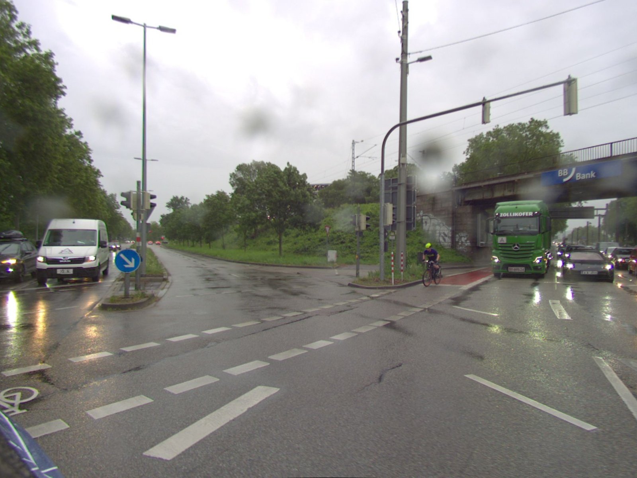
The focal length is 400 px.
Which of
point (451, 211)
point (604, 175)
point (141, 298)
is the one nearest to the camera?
point (141, 298)

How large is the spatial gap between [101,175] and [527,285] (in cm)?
6030

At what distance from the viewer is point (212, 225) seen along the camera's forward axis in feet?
207

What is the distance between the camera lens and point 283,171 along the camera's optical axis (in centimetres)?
3860

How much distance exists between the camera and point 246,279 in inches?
731

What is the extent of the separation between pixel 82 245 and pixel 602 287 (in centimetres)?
2034

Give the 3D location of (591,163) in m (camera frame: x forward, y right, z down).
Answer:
(24.50, 17.23, -4.66)

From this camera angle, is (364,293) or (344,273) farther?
(344,273)

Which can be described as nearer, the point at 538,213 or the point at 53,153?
the point at 538,213

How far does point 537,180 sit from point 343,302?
2356 cm

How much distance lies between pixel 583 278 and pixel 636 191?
1744 cm

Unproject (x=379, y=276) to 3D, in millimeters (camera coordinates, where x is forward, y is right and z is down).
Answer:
(17870, 2760, 1627)

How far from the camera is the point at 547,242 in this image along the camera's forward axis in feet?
67.7

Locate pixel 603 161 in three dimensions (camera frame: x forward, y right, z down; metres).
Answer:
(22.63, 16.68, -4.40)

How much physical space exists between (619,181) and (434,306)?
20260mm

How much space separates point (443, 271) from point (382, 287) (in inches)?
116

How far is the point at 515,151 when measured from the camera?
191 ft

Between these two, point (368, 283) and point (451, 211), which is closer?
point (368, 283)

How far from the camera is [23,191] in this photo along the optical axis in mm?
36833

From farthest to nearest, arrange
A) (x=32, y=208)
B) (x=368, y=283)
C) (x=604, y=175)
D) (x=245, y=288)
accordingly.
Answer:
1. (x=32, y=208)
2. (x=604, y=175)
3. (x=368, y=283)
4. (x=245, y=288)

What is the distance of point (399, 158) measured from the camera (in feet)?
62.3

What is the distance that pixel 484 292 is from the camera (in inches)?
518

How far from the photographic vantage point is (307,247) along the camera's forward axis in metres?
39.8
